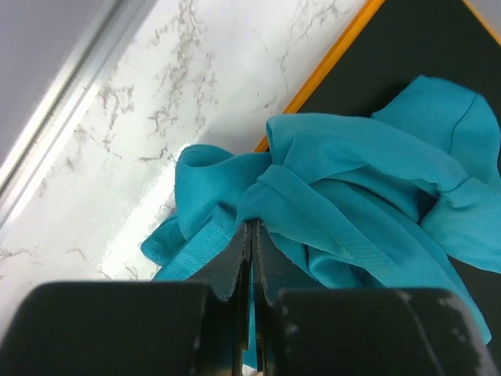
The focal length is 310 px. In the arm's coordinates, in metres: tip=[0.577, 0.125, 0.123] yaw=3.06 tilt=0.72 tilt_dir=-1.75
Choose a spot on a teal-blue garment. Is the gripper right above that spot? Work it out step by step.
Teal-blue garment: pixel (390, 192)
Going straight down, the gripper lands at: (242, 192)
Gap right in the image ≈ 0.077 m
Gap up in the image ≈ 0.013 m
Image right, in the arm's axes = (cos(yaw), sin(yaw)) = (cos(3.06), sin(3.06)) = (-0.997, 0.082)
Image up, in the arm's axes = (-sin(yaw), cos(yaw)) = (-0.082, -0.997)
Move = gap right * image right + gap up * image up = 0.077 * (-0.997, 0.082) + 0.013 * (-0.082, -0.997) = (-0.078, -0.007) m
Target = tip + move = (0.577, 0.125) + (-0.078, -0.007) = (0.499, 0.118) m
Length of the move = sqrt((-0.078)^2 + (-0.007)^2) = 0.078 m
Lined up (within 0.02 m)? 0.078 >= 0.02, so no
